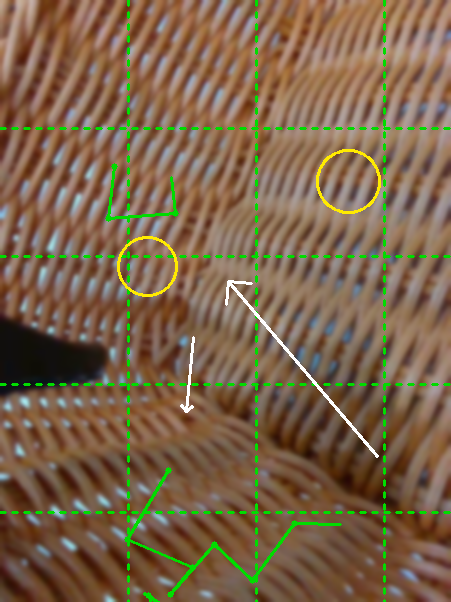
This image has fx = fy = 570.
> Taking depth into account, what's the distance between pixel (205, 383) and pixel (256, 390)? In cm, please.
About 2.3 centimeters, straight-line.
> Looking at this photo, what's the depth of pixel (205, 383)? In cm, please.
Pixel (205, 383) sits about 19.8 centimeters away.
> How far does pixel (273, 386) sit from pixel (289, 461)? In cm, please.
Roughly 2.4 centimeters in a straight line.
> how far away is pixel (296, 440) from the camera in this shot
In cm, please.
Close to 16.9 centimeters.
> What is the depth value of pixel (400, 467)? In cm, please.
I'd estimate 14.8 centimeters.
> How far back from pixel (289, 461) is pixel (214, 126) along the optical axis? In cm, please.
Pixel (214, 126) is farther by 5.1 centimeters.
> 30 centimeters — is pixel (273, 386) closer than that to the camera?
Yes.
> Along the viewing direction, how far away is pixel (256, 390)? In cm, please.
Pixel (256, 390) sits about 18.3 centimeters away.
